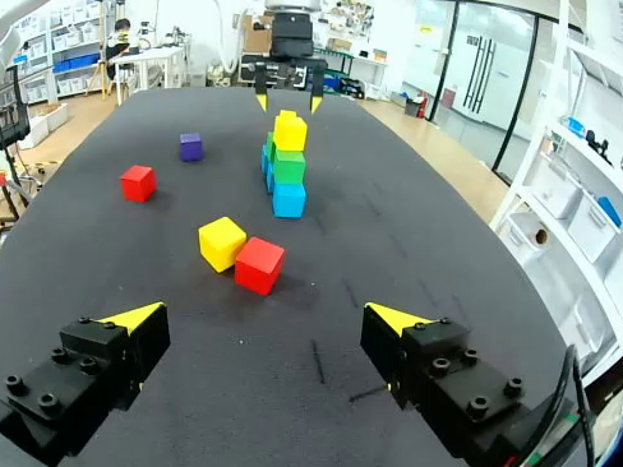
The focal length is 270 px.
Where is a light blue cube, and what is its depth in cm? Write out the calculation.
Position in the image: (290, 195)
Opposite edges: (289, 184), (289, 217)
Span in pixels = 217 − 184 = 33 px
Real span ≈ 3.6 cm
Distance from the camera = focal length × real span ÷ span in pixels = 270 × 3.6 ÷ 33 = 29.5 cm
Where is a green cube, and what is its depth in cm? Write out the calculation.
Position in the image: (287, 167)
Opposite edges: (287, 182), (290, 152)
Span in pixels = √((290 − 287)² + (182 − 152)²) = 30 px
Real span ≈ 3.3 cm
Distance from the camera = focal length × real span ÷ span in pixels = 270 × 3.3 ÷ 30 = 29.7 cm
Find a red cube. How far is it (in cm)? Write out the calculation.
Position in the image: (259, 260)
Opposite edges: (248, 289), (268, 241)
Span in pixels = √((268 − 248)² + (289 − 241)²) = 52 px
Real span ≈ 4.2 cm
Distance from the camera = focal length × real span ÷ span in pixels = 270 × 4.2 ÷ 52 = 21.8 cm
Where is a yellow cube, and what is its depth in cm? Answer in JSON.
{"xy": [222, 240], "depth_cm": 21.4}
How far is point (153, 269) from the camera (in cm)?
21.7
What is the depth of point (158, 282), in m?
0.21
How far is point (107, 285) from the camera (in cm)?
19.5
